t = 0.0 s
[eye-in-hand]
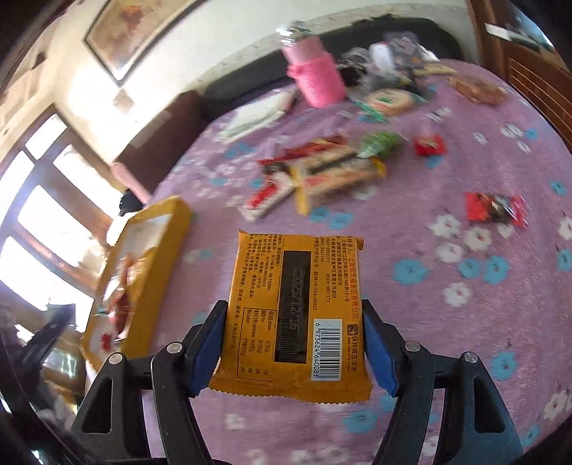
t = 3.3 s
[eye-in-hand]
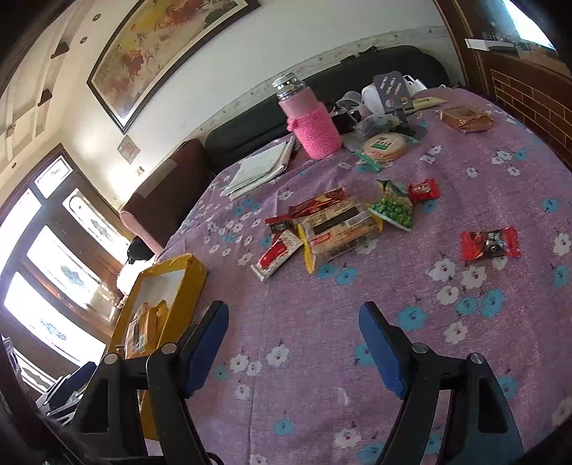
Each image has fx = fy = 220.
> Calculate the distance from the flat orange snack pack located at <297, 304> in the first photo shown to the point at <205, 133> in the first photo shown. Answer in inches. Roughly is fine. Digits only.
29
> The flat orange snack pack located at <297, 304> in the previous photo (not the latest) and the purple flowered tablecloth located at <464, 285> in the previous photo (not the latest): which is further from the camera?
purple flowered tablecloth
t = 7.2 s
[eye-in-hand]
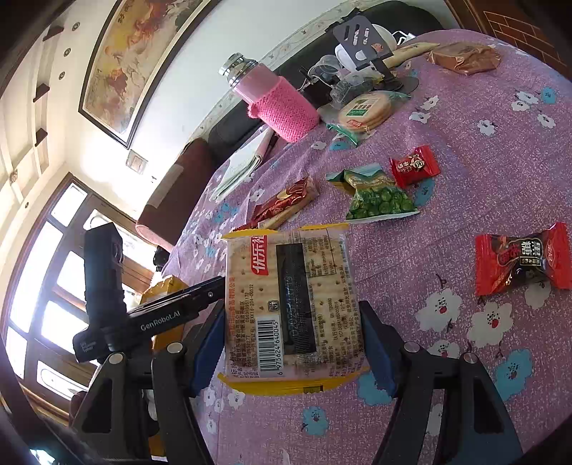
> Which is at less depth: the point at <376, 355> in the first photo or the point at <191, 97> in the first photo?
point at <376, 355> in the first photo
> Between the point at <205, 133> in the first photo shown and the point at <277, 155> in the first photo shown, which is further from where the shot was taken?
point at <205, 133> in the first photo shown
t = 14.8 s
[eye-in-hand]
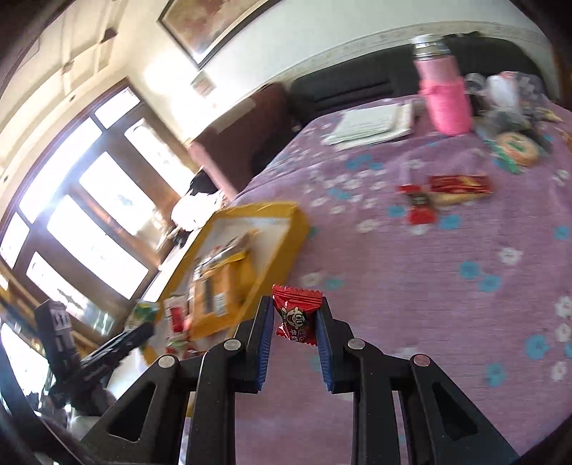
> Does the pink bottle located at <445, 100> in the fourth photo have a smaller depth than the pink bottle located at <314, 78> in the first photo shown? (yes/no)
yes
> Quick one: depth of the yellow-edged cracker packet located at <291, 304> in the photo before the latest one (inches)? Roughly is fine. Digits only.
4
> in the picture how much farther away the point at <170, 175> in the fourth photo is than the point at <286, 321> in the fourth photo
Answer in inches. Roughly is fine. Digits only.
107
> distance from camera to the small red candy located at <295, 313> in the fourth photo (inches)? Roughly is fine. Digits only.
4
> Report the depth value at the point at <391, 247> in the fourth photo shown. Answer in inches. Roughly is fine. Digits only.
9
